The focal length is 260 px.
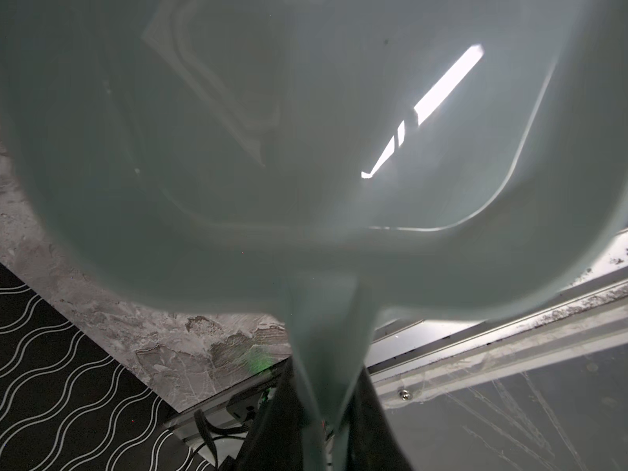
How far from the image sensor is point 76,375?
17.23 inches

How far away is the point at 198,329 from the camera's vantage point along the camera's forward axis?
0.31 metres

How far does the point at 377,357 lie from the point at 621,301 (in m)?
0.17

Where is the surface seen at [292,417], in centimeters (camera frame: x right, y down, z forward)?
(-0.5, 4.2, 6.8)

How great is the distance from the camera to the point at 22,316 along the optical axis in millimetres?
432

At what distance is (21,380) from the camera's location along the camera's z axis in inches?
15.77

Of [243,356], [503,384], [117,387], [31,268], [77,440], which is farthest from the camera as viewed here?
[117,387]

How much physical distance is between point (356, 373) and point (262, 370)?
0.27 m

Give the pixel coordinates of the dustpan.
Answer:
(284, 142)

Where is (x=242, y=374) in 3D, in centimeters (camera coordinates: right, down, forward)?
(-8.4, 15.3, 32.6)

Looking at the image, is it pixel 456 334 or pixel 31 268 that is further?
pixel 31 268

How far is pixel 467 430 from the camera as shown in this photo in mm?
236

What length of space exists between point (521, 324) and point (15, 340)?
0.63 meters

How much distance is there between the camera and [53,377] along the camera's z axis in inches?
16.58

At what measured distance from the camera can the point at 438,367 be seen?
21.4 centimetres

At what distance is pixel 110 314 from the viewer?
0.36m

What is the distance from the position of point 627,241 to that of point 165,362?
1.532 ft

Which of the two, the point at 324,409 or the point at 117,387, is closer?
the point at 324,409
